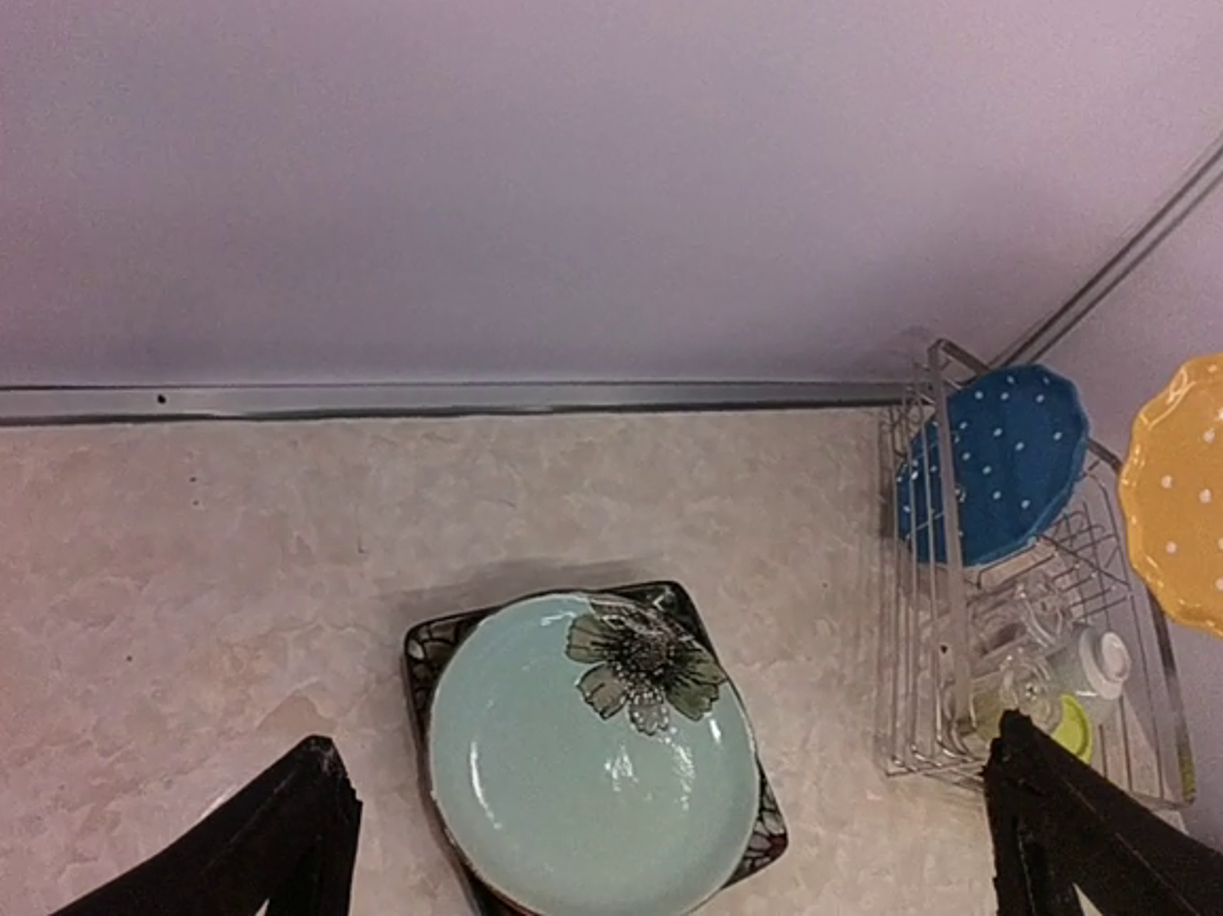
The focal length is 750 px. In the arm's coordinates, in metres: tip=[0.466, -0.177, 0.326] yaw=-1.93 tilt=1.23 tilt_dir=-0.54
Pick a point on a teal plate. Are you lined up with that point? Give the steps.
Teal plate: at (596, 766)
Where the gripper would land, going straight down: (381, 891)
Error right in the picture ≈ 0.107 m
Error up in the picture ≈ 0.084 m
Picture right, in the arm's axes = (cos(yaw), sin(yaw)) = (cos(-1.93), sin(-1.93)) = (-0.352, -0.936)
Picture up, in the arm's axes = (-sin(yaw), cos(yaw)) = (0.936, -0.352)
Move = error right * picture right + error up * picture up = 0.107 * (-0.352, -0.936) + 0.084 * (0.936, -0.352) = (0.041, -0.130) m
New position = tip + move = (0.466, -0.177) + (0.041, -0.130) = (0.507, -0.307) m
Distance to move = sqrt(0.041^2 + (-0.130)^2) = 0.136 m
Lined up (within 0.02 m)? 0.136 >= 0.02, so no
